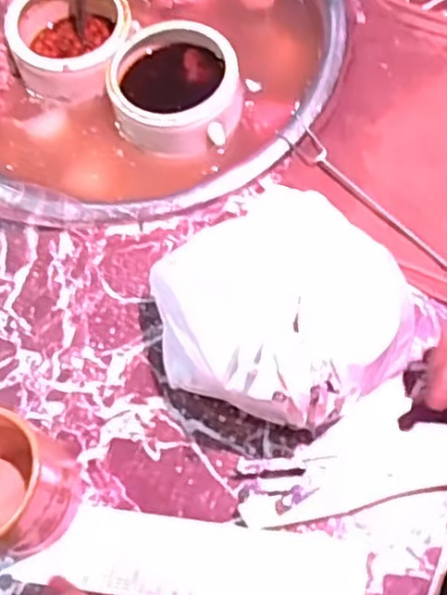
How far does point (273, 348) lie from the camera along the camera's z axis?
0.44 m

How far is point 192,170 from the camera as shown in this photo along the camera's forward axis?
0.70 metres

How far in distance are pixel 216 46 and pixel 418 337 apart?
1.139 feet

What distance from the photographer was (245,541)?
541mm

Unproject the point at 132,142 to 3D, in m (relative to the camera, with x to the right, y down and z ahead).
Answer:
(-0.091, -0.155, 0.709)

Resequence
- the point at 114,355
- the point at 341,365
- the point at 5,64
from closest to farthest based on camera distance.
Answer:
the point at 341,365 → the point at 114,355 → the point at 5,64

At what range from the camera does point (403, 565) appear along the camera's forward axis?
0.53 m

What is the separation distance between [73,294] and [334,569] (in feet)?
0.99

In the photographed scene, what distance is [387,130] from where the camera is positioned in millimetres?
640

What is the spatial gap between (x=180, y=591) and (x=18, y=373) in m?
0.21

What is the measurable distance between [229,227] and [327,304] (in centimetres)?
8.7

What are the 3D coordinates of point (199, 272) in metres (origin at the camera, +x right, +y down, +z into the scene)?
(-0.016, -0.017, 0.482)

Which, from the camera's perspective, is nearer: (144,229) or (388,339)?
(388,339)

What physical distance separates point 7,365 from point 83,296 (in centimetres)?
8.3

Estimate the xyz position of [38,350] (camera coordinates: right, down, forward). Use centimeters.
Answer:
(-15.4, 4.3, 60.8)

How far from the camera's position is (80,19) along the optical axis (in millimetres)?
762

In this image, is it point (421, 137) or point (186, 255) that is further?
point (421, 137)

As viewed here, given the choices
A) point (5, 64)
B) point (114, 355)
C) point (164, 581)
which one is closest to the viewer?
point (164, 581)

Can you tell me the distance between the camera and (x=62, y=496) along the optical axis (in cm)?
50.8

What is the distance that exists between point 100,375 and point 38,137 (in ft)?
0.90

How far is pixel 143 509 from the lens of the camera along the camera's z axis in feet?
1.83

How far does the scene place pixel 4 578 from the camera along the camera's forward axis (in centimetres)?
55.1

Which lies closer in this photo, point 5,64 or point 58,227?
point 58,227
